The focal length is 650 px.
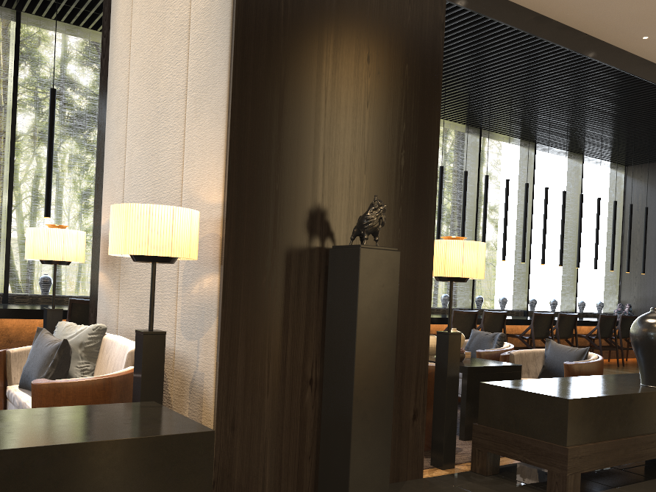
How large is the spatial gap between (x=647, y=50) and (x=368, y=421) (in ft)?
24.5

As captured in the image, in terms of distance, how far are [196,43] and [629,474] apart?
342cm

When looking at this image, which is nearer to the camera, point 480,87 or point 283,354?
point 283,354

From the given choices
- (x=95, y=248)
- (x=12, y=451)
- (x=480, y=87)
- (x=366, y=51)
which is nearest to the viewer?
(x=12, y=451)

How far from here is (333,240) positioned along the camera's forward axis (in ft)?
10.5

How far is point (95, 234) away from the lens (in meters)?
4.56

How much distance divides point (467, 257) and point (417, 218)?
40 centimetres

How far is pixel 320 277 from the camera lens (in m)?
3.14

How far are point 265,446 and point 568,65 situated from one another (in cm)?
714

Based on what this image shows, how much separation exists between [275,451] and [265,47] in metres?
1.85

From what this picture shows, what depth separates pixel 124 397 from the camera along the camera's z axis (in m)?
2.94

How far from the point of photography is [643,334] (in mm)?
3862

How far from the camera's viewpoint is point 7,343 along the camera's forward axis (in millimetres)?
6034

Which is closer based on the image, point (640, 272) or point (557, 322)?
point (557, 322)

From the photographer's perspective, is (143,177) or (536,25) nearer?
(143,177)

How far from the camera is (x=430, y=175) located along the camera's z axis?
3.57 meters

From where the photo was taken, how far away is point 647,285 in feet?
44.5

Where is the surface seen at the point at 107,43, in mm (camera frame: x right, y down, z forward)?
(-1544, -1413, 4627)

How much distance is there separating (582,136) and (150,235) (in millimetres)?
10758

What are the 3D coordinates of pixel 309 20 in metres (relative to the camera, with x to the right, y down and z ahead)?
(-0.09, -1.06, 3.14)

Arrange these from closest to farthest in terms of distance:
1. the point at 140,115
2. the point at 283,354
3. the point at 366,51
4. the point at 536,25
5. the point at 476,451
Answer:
1. the point at 283,354
2. the point at 366,51
3. the point at 476,451
4. the point at 140,115
5. the point at 536,25

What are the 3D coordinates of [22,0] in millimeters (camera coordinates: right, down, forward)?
(-3395, -2721, 7338)

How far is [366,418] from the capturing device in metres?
2.91
